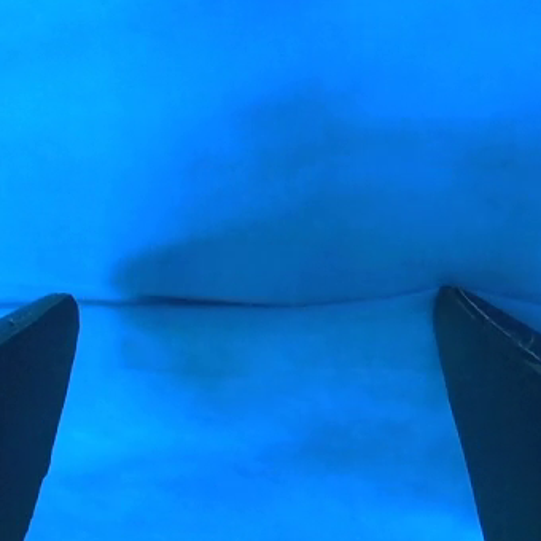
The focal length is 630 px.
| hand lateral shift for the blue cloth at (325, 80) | 1.6 cm to the right |
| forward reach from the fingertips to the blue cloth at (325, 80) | 3.5 cm |
